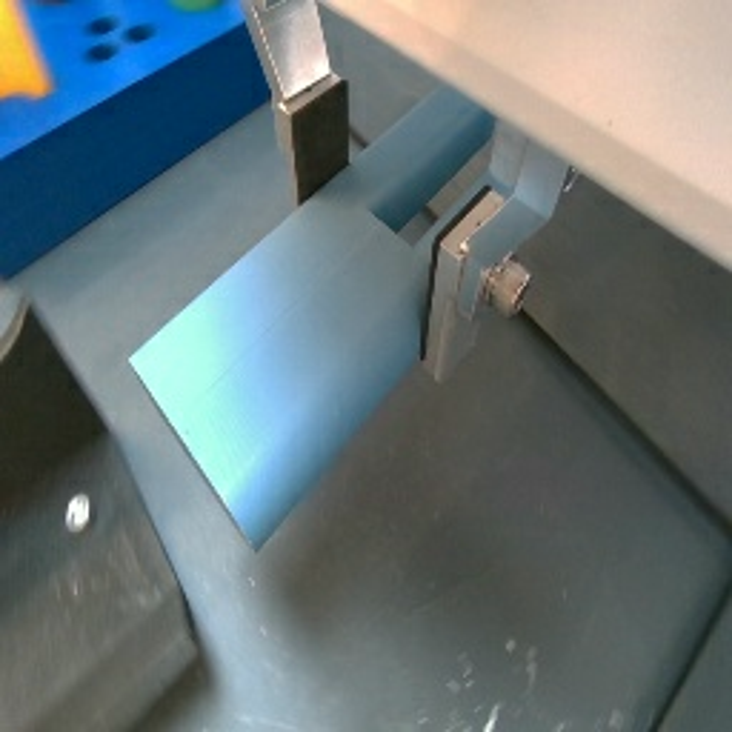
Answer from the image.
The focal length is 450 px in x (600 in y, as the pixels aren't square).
Question: How far away from the viewer does the peg at (290,376) sit?
Answer: 118 mm.

Question: Determine whether the blue board at (118,118) is positioned at a distance of less than 550 mm from the camera. True or false?
Answer: True.

Question: In this picture, how far from the camera is the spot at pixel (458,290)?
Answer: 114 mm.

Question: Say how far the spot at pixel (458,290) is from the peg at (290,376).
Answer: 47 mm.

Question: camera distance: the spot at pixel (238,50) less than the spot at pixel (510,547)? True or false?
Answer: False.

Question: Given 160 mm, is the spot at pixel (553,481) nearer the camera than that? True or false?
Answer: False.

